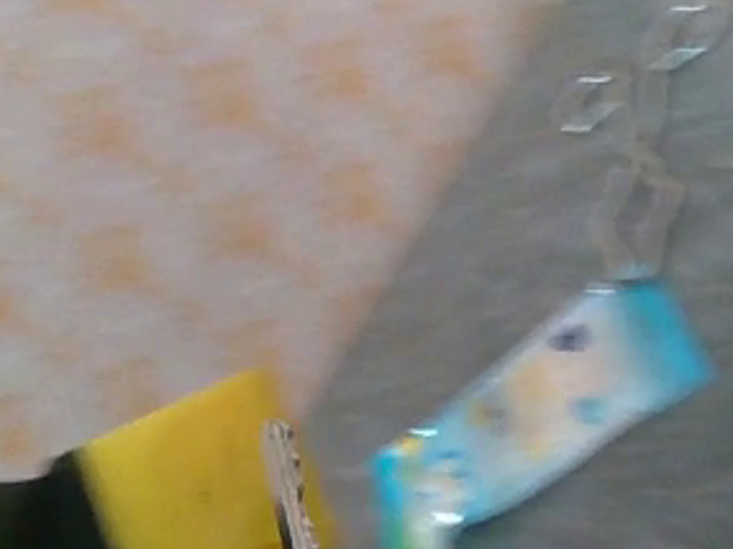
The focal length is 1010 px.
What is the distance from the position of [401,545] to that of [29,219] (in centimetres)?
36.3

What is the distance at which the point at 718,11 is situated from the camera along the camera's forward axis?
1.828 feet

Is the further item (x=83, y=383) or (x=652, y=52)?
(x=83, y=383)

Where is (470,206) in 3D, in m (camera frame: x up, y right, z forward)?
(0.044, 0.069, 0.670)

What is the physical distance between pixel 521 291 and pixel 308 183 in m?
0.262

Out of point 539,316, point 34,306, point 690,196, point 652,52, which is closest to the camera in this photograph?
point 690,196

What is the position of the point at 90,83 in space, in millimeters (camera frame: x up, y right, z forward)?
(129, -188, 698)

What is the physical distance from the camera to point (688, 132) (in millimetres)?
510

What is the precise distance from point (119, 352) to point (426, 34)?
34.2 cm

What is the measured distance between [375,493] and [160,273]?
0.262m

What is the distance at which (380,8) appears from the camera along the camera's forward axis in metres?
0.786

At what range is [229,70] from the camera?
739 millimetres

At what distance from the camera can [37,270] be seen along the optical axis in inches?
26.94

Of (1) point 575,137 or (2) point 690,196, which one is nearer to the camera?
(2) point 690,196

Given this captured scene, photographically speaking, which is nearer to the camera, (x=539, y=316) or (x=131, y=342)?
(x=539, y=316)

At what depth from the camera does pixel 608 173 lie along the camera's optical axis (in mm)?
548

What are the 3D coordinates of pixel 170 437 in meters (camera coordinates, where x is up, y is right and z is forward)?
(-0.029, -0.035, 0.179)

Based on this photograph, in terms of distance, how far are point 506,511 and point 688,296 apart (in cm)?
12.4

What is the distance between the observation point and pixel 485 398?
0.484 m

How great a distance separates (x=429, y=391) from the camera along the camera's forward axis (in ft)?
1.850

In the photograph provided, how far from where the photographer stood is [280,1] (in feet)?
2.472

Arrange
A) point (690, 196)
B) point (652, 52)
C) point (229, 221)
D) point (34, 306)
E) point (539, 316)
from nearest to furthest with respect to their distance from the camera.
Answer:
point (690, 196) < point (539, 316) < point (652, 52) < point (34, 306) < point (229, 221)

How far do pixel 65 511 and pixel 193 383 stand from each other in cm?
53.4
